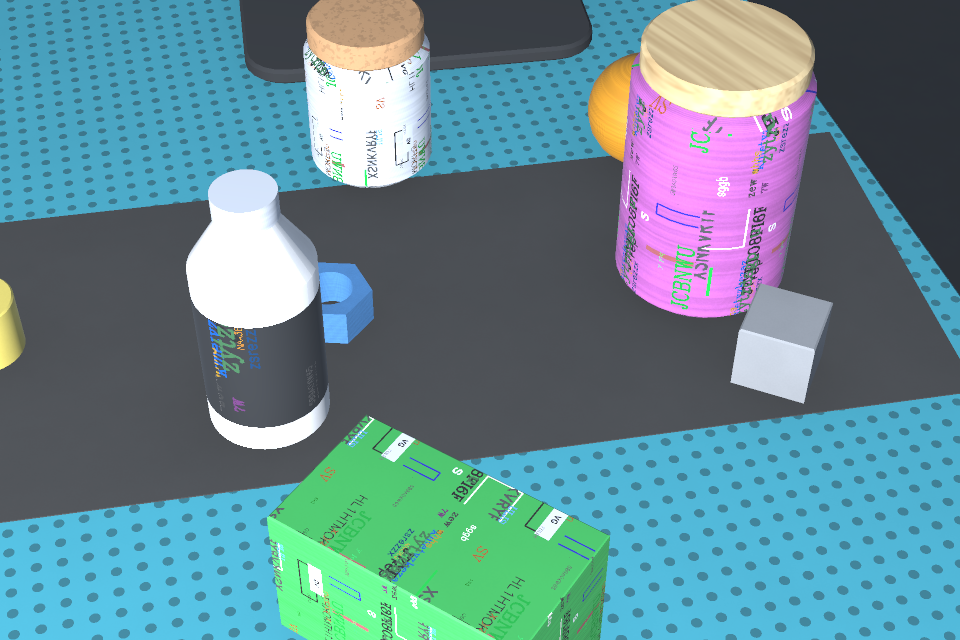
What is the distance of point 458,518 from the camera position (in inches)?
24.64

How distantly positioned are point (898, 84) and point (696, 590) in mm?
1988

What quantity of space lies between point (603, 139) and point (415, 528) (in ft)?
1.101

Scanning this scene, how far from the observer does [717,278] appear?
2.591ft

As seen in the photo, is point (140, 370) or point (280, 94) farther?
point (280, 94)

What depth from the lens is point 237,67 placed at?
3.216ft

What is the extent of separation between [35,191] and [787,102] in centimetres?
42.6

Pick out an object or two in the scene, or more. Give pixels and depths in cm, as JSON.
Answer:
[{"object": "bottle", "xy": [258, 316], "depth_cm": 69.0}]

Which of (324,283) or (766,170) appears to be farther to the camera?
(324,283)

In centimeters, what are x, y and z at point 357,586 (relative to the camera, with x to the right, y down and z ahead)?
(-4.8, 10.5, 61.8)

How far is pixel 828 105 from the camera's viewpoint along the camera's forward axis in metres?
2.485

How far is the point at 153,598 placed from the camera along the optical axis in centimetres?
68.6

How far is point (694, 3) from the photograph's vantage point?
77.2cm

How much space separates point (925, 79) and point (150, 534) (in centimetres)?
207.8

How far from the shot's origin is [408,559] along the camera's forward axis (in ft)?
2.004

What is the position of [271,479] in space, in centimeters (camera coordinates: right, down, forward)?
(-9.7, 7.4, 73.5)

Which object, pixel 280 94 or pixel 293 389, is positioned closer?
pixel 293 389

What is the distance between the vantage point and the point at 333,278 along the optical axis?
813 mm
